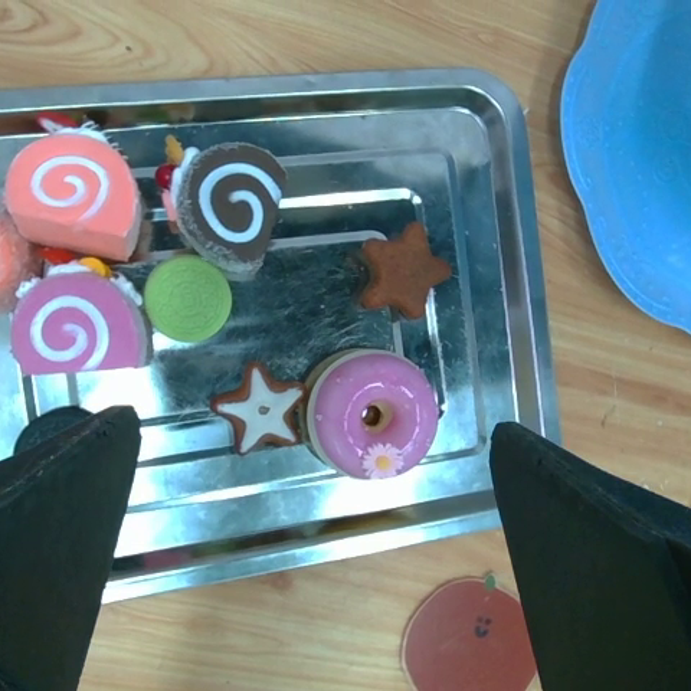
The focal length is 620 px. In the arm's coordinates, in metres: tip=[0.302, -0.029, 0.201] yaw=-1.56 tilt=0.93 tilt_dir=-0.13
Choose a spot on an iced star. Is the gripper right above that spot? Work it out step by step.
Iced star: at (261, 408)
Going straight down, the gripper lands at: (253, 401)
Error right in the image ≈ 0.004 m
Error up in the image ≈ -0.003 m
Image right, in the arm's axes = (cos(yaw), sin(yaw)) = (cos(-1.56), sin(-1.56)) = (0.011, -1.000)
Image up, in the arm's axes = (-sin(yaw), cos(yaw)) = (1.000, 0.011)
Move = error right × image right + error up × image up = 0.004 × (0.011, -1.000) + (-0.003) × (1.000, 0.011) = (-0.003, -0.004) m
Goal = tip + move = (0.302, -0.029) + (-0.003, -0.004) = (0.299, -0.033) m
Length of the move = √((-0.003)² + (-0.004)²) = 0.005 m
Lined up (within 0.02 m)? 0.005 < 0.02, so yes
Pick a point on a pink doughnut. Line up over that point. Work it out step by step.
Pink doughnut: at (372, 415)
Going straight down, the gripper lands at: (253, 401)
Error right in the image ≈ 0.067 m
Error up in the image ≈ -0.008 m
Image right, in the arm's axes = (cos(yaw), sin(yaw)) = (cos(-1.56), sin(-1.56)) = (0.011, -1.000)
Image up, in the arm's axes = (-sin(yaw), cos(yaw)) = (1.000, 0.011)
Move = error right × image right + error up × image up = 0.067 × (0.011, -1.000) + (-0.008) × (1.000, 0.011) = (-0.007, -0.067) m
Goal = tip + move = (0.302, -0.029) + (-0.007, -0.067) = (0.295, -0.096) m
Length of the move = √((-0.007)² + (-0.067)²) = 0.067 m
Lined up before moving (within 0.02 m)? 0.067 ≥ 0.02, so no
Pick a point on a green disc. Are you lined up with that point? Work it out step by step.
Green disc: at (189, 298)
Going straight down, the gripper lands at: (253, 401)
Error right in the image ≈ -0.034 m
Error up in the image ≈ 0.052 m
Image right, in the arm's axes = (cos(yaw), sin(yaw)) = (cos(-1.56), sin(-1.56)) = (0.011, -1.000)
Image up, in the arm's axes = (-sin(yaw), cos(yaw)) = (1.000, 0.011)
Move = error right × image right + error up × image up = -0.034 × (0.011, -1.000) + 0.052 × (1.000, 0.011) = (0.052, 0.035) m
Goal = tip + move = (0.302, -0.029) + (0.052, 0.035) = (0.354, 0.006) m
Length of the move = √(0.052² + 0.035²) = 0.063 m
Lined up (within 0.02 m)? 0.063 ≥ 0.02, so no
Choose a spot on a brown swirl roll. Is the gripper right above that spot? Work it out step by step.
Brown swirl roll: at (232, 206)
Going straight down, the gripper lands at: (253, 401)
Error right in the image ≈ -0.015 m
Error up in the image ≈ 0.094 m
Image right, in the arm's axes = (cos(yaw), sin(yaw)) = (cos(-1.56), sin(-1.56)) = (0.011, -1.000)
Image up, in the arm's axes = (-sin(yaw), cos(yaw)) = (1.000, 0.011)
Move = error right × image right + error up × image up = -0.015 × (0.011, -1.000) + 0.094 × (1.000, 0.011) = (0.094, 0.016) m
Goal = tip + move = (0.302, -0.029) + (0.094, 0.016) = (0.396, -0.013) m
Length of the move = √(0.094² + 0.016²) = 0.095 m
Lined up (within 0.02 m)? 0.095 ≥ 0.02, so no
